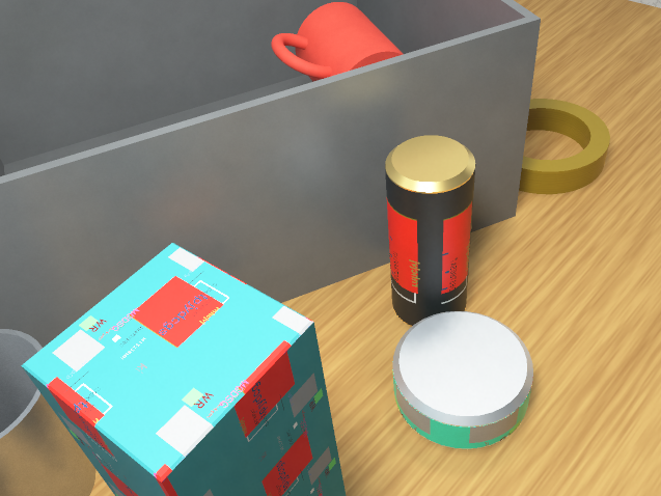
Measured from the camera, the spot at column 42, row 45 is 60.7 centimeters away.
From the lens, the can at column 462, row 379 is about 40.3 centimeters away.
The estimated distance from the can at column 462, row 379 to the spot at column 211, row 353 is 22.3 centimeters.
